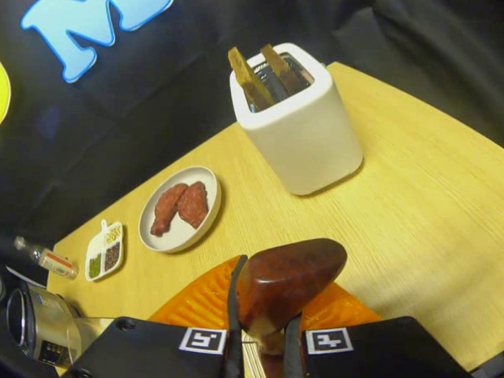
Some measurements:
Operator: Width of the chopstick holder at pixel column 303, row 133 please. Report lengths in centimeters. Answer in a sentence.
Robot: The chopstick holder at pixel column 303, row 133 is roughly 11.8 centimeters across.
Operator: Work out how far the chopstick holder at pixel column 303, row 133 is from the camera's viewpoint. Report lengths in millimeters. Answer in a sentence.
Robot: The chopstick holder at pixel column 303, row 133 has a depth from the camera of 292 millimeters.
